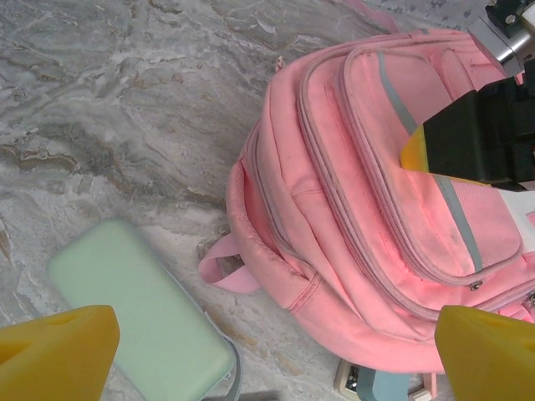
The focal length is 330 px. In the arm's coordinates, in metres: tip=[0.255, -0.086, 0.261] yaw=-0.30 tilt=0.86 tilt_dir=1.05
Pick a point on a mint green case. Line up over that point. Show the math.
Mint green case: at (138, 327)
Going straight down, the gripper lands at: (218, 331)
Error right in the image ≈ -0.064 m
Error up in the image ≈ 0.002 m
Image right, in the arm's axes = (cos(yaw), sin(yaw)) = (cos(-0.30), sin(-0.30)) = (0.955, -0.296)
Image up, in the arm's axes = (-sin(yaw), cos(yaw)) = (0.296, 0.955)
Move = error right · image right + error up · image up = -0.064 · (0.955, -0.296) + 0.002 · (0.296, 0.955) = (-0.061, 0.021) m
Target = tip + move = (0.255, -0.086) + (-0.061, 0.021) = (0.194, -0.065) m
Length of the move = √((-0.061)² + 0.021²) = 0.065 m
Lined up to begin with (within 0.02 m)? 0.065 ≥ 0.02, so no
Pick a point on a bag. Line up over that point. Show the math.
Bag: at (334, 242)
Going straight down, the gripper lands at: (218, 331)
Error right in the image ≈ 0.078 m
Error up in the image ≈ 0.062 m
Image right, in the arm's axes = (cos(yaw), sin(yaw)) = (cos(-0.30), sin(-0.30)) = (0.955, -0.296)
Image up, in the arm's axes = (-sin(yaw), cos(yaw)) = (0.296, 0.955)
Move = error right · image right + error up · image up = 0.078 · (0.955, -0.296) + 0.062 · (0.296, 0.955) = (0.093, 0.036) m
Target = tip + move = (0.255, -0.086) + (0.093, 0.036) = (0.348, -0.050) m
Length of the move = √(0.093² + 0.036²) = 0.100 m
Lined up to begin with (within 0.02 m)? 0.100 ≥ 0.02, so no
